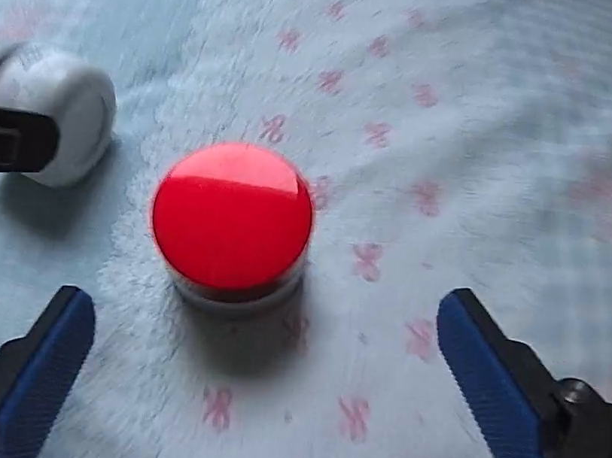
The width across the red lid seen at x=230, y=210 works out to 51 millimeters.
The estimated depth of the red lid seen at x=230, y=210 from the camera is 148 millimeters.
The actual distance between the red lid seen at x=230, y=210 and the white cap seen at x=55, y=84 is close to 84 millimeters.
